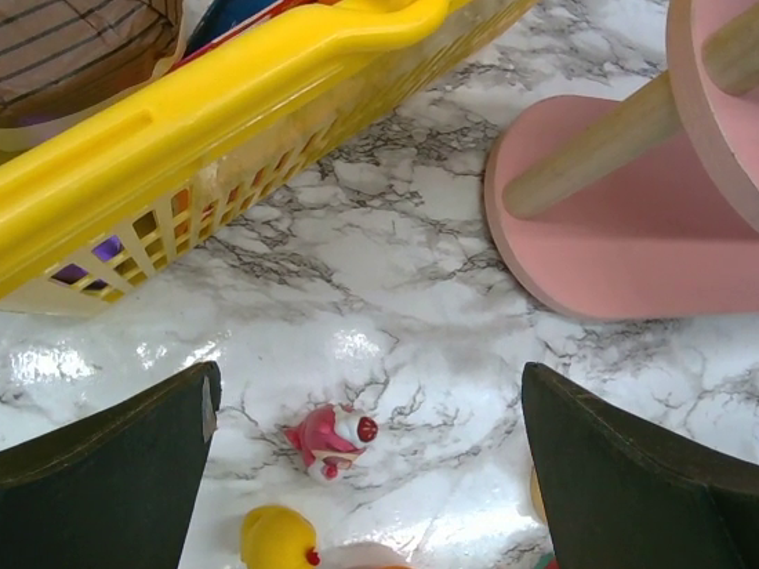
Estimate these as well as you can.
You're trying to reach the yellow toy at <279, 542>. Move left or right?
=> Left for the yellow toy at <279, 542>.
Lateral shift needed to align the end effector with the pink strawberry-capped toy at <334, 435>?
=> It comes to 2.4 cm to the left.
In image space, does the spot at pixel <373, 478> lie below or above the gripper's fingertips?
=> In the shot, the spot at pixel <373, 478> is below the gripper's fingertips.
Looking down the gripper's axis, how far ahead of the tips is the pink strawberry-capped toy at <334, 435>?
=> 5.2 cm from the fingertips.
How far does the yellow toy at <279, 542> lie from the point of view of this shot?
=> About 27.6 cm from the camera.
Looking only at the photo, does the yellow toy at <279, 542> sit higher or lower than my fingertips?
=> The yellow toy at <279, 542> is lower in the photo.
